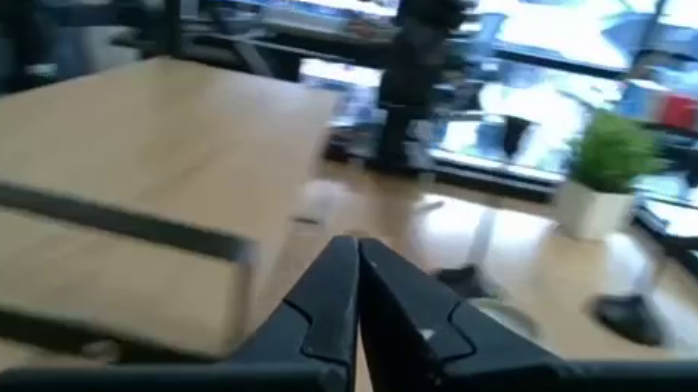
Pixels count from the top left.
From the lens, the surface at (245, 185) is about 24.5 cm away.
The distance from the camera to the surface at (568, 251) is 61.5 cm.
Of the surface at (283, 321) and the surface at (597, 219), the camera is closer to the surface at (283, 321).
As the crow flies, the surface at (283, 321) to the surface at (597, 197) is 66.4 cm.
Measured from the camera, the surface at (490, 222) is 65.4 cm away.
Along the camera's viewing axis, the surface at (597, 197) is 65.0 cm out.
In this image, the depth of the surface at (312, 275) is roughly 8.5 cm.
